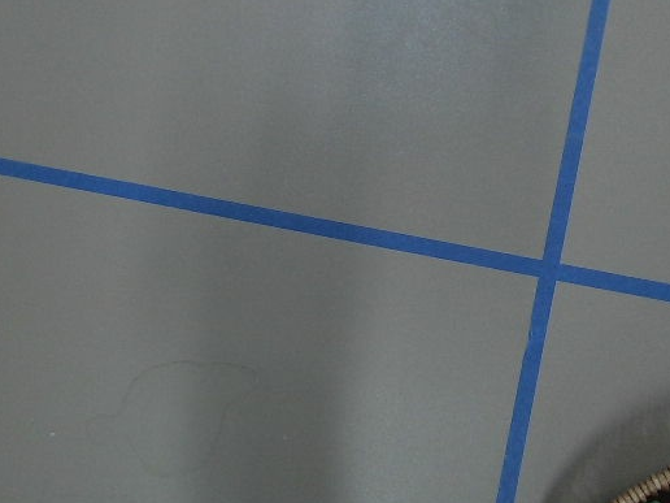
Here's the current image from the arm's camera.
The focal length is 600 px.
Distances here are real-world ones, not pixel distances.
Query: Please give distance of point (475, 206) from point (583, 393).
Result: Measured in 3D, the distance from point (475, 206) to point (583, 393) is 12.2 cm.
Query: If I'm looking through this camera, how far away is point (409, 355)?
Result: Point (409, 355) has a depth from the camera of 35.0 cm.
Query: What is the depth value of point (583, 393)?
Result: The camera sees point (583, 393) at a depth of 34.5 cm.
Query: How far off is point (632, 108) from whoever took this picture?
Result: In this image, the depth of point (632, 108) is roughly 34.3 cm.
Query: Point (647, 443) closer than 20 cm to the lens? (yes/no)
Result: No
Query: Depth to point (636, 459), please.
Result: Point (636, 459) lies at roughly 34.3 cm from the camera.
